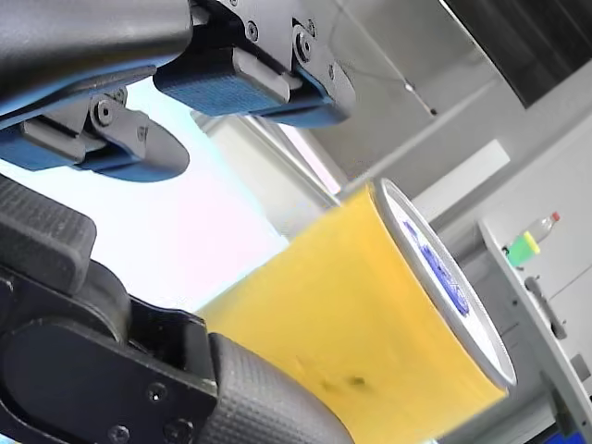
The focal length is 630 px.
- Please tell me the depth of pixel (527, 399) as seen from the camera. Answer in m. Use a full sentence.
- Measured from the camera, pixel (527, 399) is 2.249m away.
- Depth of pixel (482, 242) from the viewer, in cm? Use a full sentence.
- The range from the camera to pixel (482, 242) is 225.4cm.
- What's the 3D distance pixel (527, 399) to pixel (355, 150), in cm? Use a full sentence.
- The distance of pixel (527, 399) from pixel (355, 150) is about 131.7cm.
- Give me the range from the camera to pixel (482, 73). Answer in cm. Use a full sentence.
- From where the picture was taken, pixel (482, 73) is about 246.9cm away.
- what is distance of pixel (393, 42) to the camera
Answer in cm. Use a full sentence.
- Pixel (393, 42) is at a depth of 256.1cm.
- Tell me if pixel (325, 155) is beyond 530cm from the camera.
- no
